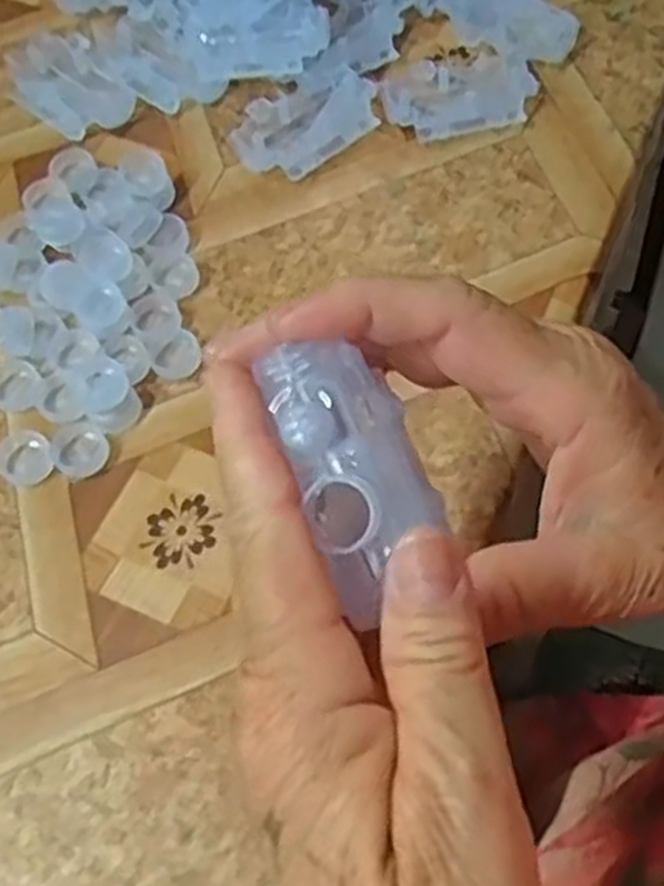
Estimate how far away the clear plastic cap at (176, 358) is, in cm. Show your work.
Opposite edges: (196, 337), (160, 377)
Real span ≈ 2.2 cm
Span in the image = sqrt((196 - 160)^2 + (377 - 337)^2) = 54 px
Focal length ≈ 950 px
Depth = focal length * real span / span in the image = 950 * 2.2 / 54 = 38.7 cm
